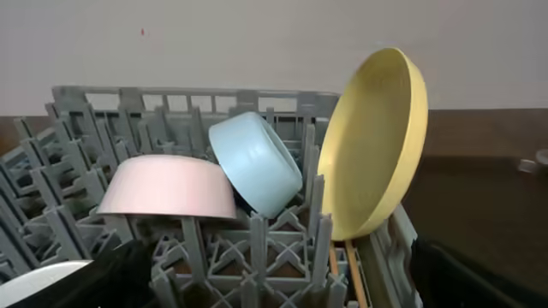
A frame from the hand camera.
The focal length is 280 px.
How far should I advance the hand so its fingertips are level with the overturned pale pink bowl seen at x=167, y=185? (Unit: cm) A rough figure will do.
about 11 centimeters

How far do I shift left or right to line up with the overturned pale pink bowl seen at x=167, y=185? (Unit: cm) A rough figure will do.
8 centimeters to the left

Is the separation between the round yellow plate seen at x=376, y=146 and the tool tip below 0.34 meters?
yes

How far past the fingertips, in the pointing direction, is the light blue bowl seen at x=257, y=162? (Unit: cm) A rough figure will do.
about 15 centimeters

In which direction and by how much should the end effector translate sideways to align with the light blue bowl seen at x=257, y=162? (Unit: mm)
17 millimeters to the left

